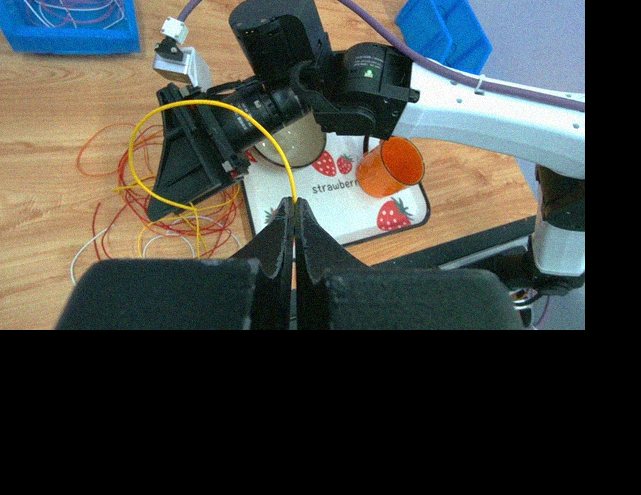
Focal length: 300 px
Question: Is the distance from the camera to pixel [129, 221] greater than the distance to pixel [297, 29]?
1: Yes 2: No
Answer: 1

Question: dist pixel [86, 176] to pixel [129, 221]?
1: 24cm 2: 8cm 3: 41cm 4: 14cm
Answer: 2

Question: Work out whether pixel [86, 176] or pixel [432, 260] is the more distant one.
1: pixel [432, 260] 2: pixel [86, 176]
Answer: 1

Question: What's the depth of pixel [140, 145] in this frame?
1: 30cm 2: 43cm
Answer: 2

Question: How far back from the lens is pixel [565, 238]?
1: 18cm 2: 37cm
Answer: 2

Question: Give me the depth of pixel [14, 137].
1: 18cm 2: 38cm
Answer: 2

